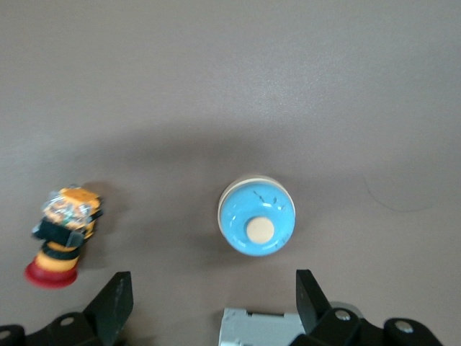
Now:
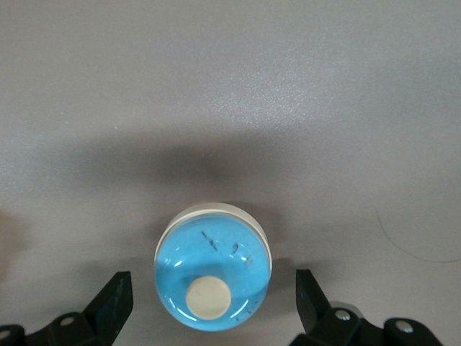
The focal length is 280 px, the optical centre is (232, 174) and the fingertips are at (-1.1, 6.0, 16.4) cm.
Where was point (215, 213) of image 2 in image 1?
[259, 180]
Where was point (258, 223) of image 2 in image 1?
[284, 187]
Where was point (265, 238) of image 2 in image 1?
[290, 196]
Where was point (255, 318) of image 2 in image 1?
[285, 248]
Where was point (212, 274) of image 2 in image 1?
[262, 215]
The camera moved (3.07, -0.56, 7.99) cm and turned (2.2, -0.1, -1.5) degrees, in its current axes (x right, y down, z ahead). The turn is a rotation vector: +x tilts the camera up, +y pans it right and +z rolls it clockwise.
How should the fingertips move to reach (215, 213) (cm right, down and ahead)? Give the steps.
In image 1: (259, 180)
Lens distortion: small
Without the rotation = (259, 180) rotated by (-2.2, 0.1, 1.5) degrees = (259, 191)
Parallax in x = 259 - 215 = 44 px
Pixels from centre = 259 - 232 = 27 px
Depth = (focal length * move right - pixels from centre * move ahead) / parallax = (280 * 3.07 - 27 * 7.99) / 44 = (859.6 - 215.73) / 44 = 643.87 / 44 = 14.6 cm
Right of the camera = (x - centre x) * depth / focal length = (215 - 232) * 14.6 / 280 = -0.9 cm
Down from the camera = (y - centre y) * depth / focal length = (213 - 174) * 14.6 / 280 = 2.0 cm
From the fingertips = (right, down, depth) - fingertips = (-0.9, 2.0, 14.6) - (-1.1, 6.0, 16.4) = (0.2, -4.0, -1.8) cm
Would closing now pinch that exact spot? no
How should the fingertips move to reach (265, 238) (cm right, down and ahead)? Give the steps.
In image 1: (290, 196)
Lens distortion: small
Without the rotation = (290, 196) rotated by (-2.2, 0.1, 1.5) degrees = (290, 208)
Parallax in y = 208 - 238 = -30 px
Pixels from centre = 208 - 174 = 34 px
Depth = (focal length * move down - pixels from centre * move ahead) / parallax = (280 * (-0.56) - 34 * 7.99) / (-30) = (-156.8 - 271.66) / (-30) = -428.46 / (-30) = 14.3 cm
Right of the camera = (x - centre x) * depth / focal length = (265 - 232) * 14.3 / 280 = 1.7 cm
Down from the camera = (y - centre y) * depth / focal length = (238 - 174) * 14.3 / 280 = 3.3 cm
From the fingertips = (right, down, depth) - fingertips = (1.7, 3.3, 14.3) - (-1.1, 6.0, 16.4) = (2.8, -2.7, -2.1) cm
Would closing now pinch that exact spot? no
